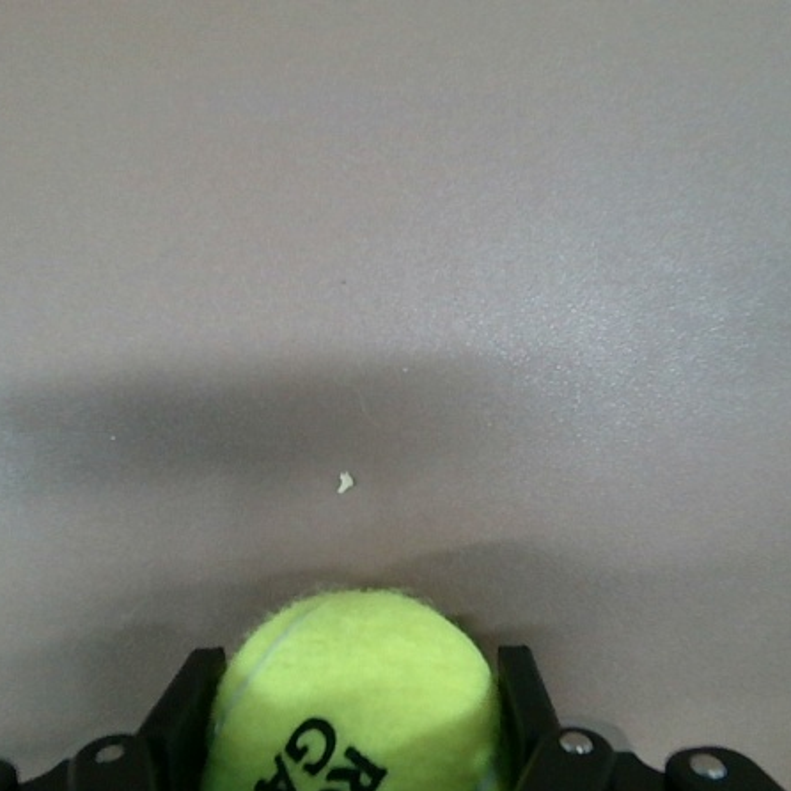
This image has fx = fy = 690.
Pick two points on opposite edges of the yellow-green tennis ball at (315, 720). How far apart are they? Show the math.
Actual size ~ 5.5 cm
Opposite edges: (213, 720), (499, 720)
Size in the image = 499 - 213 = 286 px
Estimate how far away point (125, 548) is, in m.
0.179
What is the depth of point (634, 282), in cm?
17.3
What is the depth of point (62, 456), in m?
0.178
